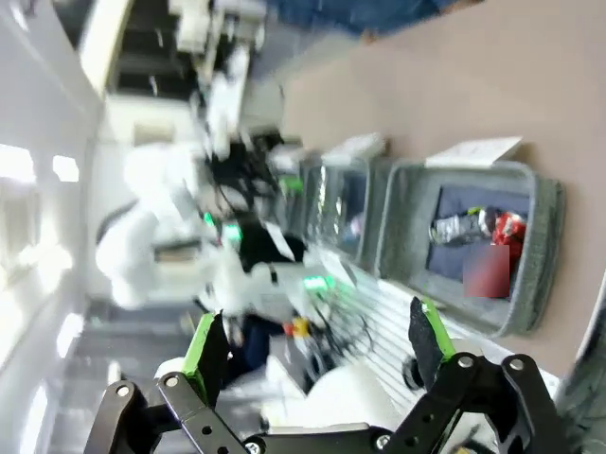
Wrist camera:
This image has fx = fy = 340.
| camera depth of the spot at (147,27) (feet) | 15.4 |
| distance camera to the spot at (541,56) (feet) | 1.3 |
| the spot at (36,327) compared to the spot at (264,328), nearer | spot at (264,328) |
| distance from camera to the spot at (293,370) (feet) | 4.2 |
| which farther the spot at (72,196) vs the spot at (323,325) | spot at (72,196) |
